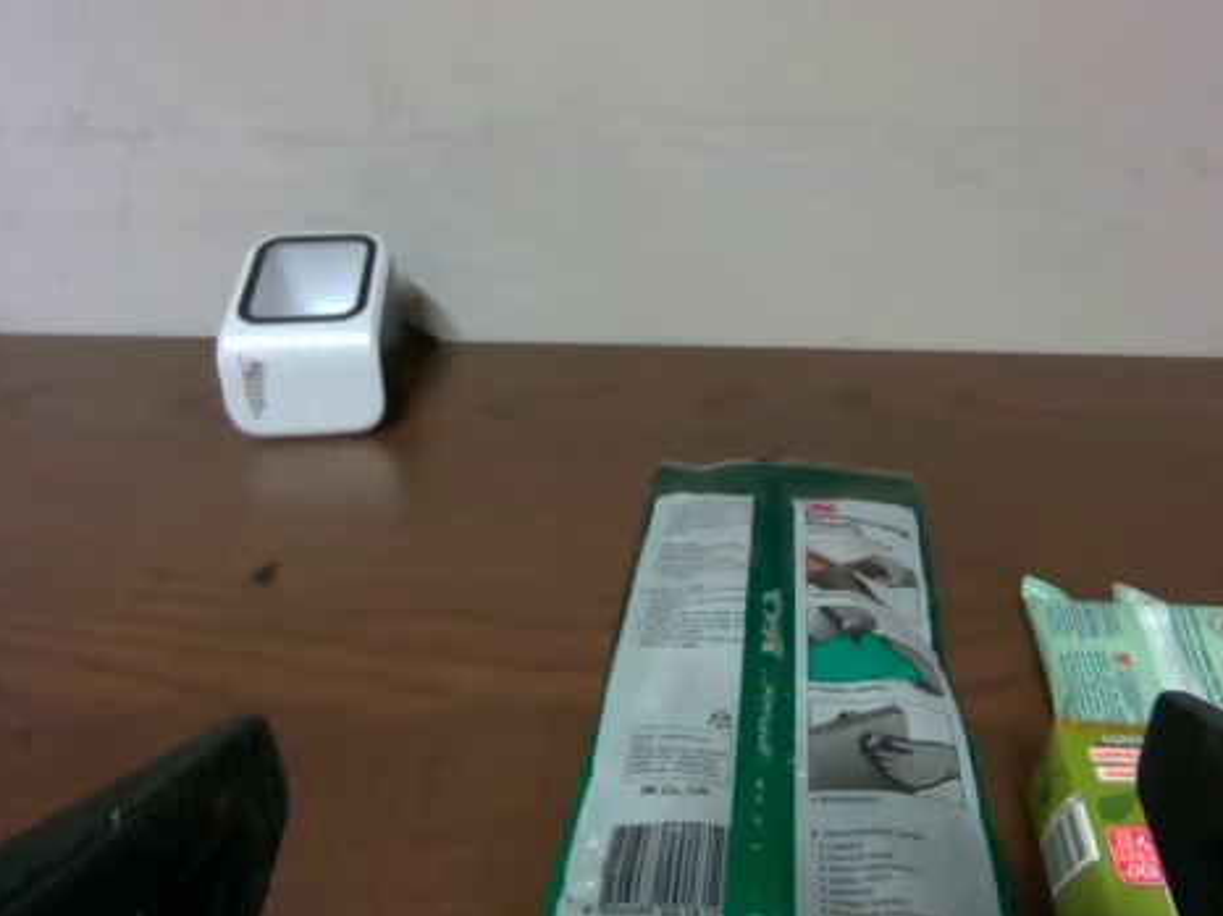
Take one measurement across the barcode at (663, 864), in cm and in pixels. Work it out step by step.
Actual span ≈ 3.5 cm
Edges: (604, 864), (723, 864)
Span in the image = 723 − 604 = 119 px
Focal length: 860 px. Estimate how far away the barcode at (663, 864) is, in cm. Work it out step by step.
Distance from the camera = focal length × actual span / span in the image = 860 × 3.5 / 119 = 25.3 cm
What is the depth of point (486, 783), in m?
0.294
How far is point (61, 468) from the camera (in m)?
0.463
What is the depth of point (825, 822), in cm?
26.1
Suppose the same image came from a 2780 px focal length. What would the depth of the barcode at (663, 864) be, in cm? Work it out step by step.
Distance from the camera = focal length × actual span / span in the image = 2780 × 3.5 / 119 = 81.8 cm
